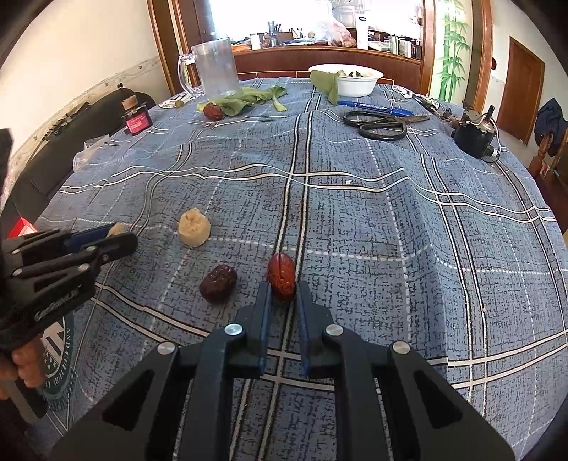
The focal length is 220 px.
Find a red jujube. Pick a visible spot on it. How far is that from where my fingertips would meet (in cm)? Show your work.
Where the fingertips would meet: pixel (283, 294), depth ≈ 12.9 cm
Red jujube: pixel (281, 277), depth ≈ 12.0 cm
Forward = object depth - fingertip depth = 12.0 - 12.9 = -0.9 cm
Right of the fingertips ≈ -0.1 cm
Down from the fingertips ≈ -1.3 cm
Distance = sqrt(forward^2 + right^2 + down^2) = sqrt((-0.9)^2 + (-0.1)^2 + (-1.3)^2) = 1.6 cm
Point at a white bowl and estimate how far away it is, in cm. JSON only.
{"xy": [355, 80], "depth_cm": 30.1}
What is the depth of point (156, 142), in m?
0.30
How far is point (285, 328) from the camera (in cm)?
11.5
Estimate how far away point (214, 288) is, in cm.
12.1
